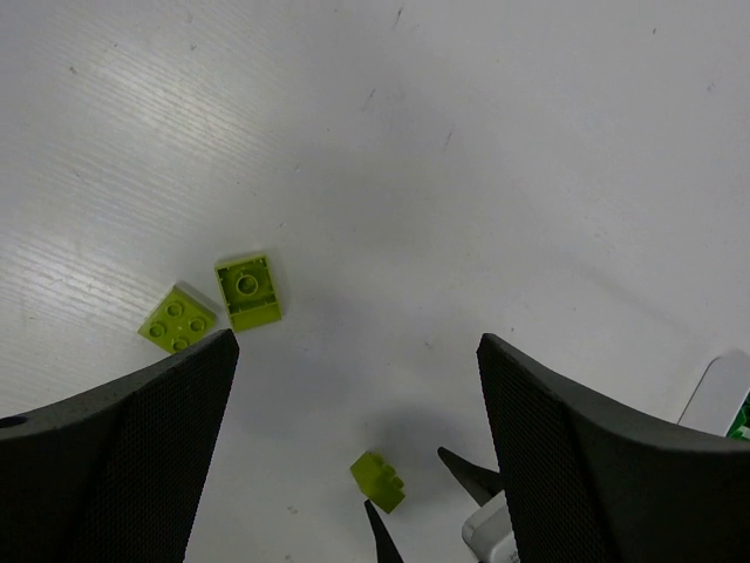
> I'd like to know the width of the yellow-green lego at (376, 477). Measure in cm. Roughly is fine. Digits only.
3
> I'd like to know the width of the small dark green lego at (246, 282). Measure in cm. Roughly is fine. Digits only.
3
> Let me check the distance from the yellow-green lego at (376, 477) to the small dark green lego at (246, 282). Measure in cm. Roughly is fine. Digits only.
17
